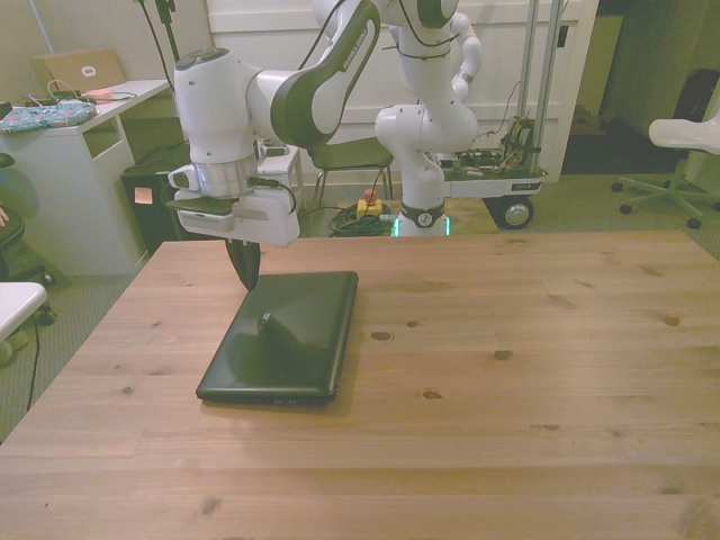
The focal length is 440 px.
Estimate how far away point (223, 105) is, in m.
0.55
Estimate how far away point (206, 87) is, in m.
0.54
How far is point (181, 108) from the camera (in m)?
0.56
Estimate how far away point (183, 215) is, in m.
0.69
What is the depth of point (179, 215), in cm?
68.9
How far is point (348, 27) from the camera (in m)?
0.61
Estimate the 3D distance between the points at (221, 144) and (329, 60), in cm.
18.3
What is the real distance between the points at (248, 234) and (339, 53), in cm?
28.3
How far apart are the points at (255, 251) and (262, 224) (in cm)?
8.1
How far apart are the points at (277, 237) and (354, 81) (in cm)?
24.9
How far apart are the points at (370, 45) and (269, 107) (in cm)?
19.2
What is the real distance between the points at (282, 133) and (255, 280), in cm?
25.9
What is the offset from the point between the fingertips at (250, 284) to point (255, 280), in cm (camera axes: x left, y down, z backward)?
-1.0, -0.6, 0.2
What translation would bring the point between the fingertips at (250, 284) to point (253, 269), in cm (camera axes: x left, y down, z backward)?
-1.1, -2.4, 2.2
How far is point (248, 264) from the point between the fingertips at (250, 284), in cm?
5.0
